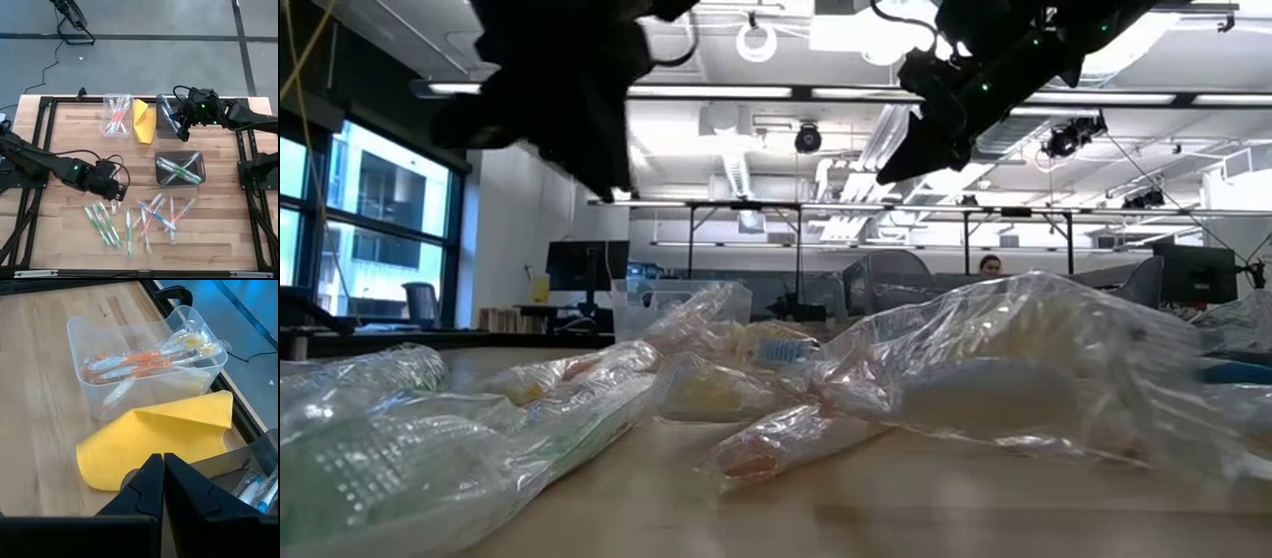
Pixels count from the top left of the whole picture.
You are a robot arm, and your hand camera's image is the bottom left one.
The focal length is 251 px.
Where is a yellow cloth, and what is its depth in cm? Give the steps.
Pixel: (153, 438)
Edges: (78, 466), (232, 412)
Apparent span = √((232 - 78)² + (466 - 412)²) = 163 px
True span ≈ 20.4 cm
Distance = focal length · true span / apparent span = 251 · 20.4 / 163 = 31.4 cm
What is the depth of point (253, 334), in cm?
204.7
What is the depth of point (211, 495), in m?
0.067
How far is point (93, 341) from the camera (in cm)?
41.0
